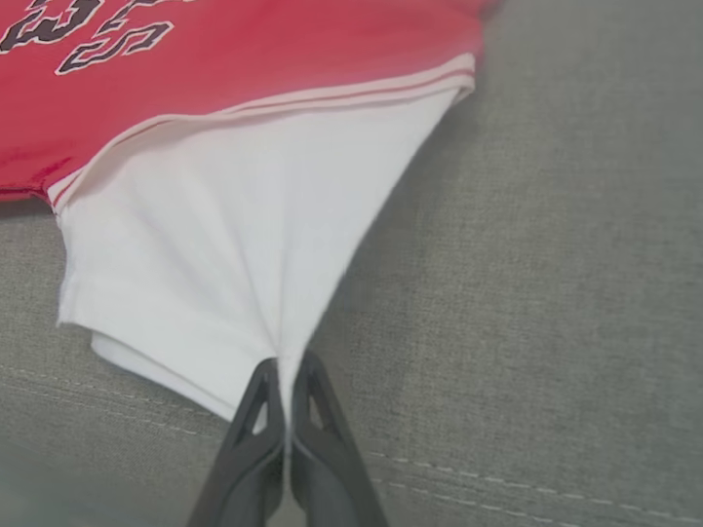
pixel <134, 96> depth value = 210 mm
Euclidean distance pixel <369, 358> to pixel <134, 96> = 158 mm
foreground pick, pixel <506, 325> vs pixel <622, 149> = pixel <506, 325>
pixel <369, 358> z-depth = 141 mm
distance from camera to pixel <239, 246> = 139 mm
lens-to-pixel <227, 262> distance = 139 mm
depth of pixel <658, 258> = 139 mm
